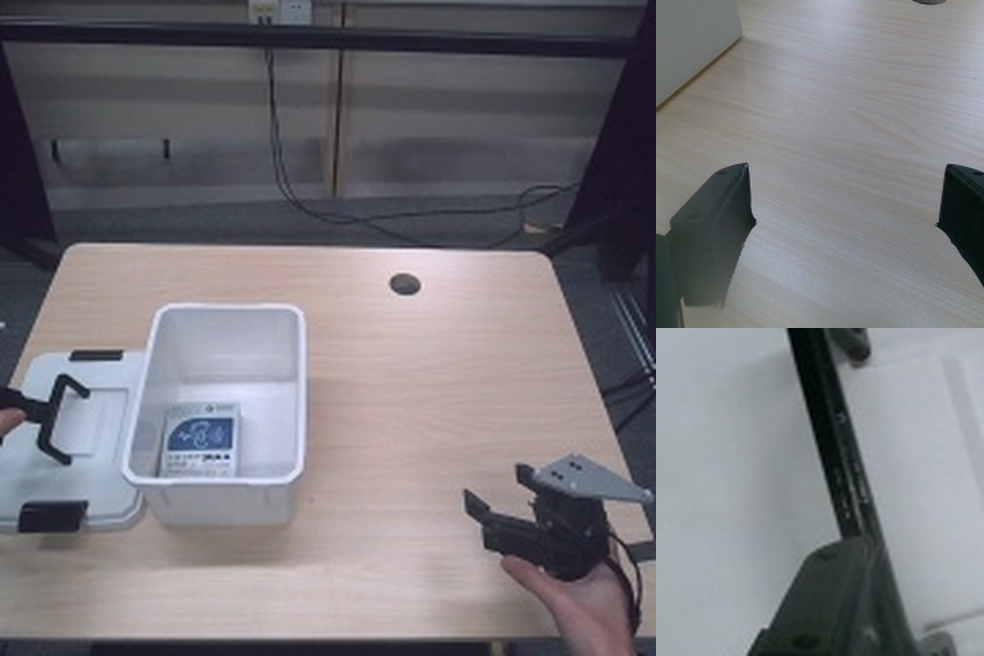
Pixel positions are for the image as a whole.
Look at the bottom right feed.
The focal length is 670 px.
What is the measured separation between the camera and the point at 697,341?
7.77 inches

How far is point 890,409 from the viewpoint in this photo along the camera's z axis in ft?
0.653

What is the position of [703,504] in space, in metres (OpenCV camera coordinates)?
(-0.031, 0.004, 0.188)

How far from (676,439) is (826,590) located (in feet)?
0.374

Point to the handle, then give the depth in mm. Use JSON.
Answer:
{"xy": [835, 424], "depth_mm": 157}

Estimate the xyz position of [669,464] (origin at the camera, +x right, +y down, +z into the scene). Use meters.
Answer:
(-0.039, -0.007, 0.190)

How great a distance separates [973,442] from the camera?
0.198 m

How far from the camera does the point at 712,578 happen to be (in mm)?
183

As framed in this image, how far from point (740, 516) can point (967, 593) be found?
67 millimetres

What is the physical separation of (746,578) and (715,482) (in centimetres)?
2.7

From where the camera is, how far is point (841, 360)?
199mm

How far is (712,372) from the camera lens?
0.196m

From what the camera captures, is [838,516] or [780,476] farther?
[780,476]

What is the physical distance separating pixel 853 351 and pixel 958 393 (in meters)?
0.034

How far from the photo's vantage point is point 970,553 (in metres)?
0.190

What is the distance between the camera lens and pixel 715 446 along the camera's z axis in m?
0.191
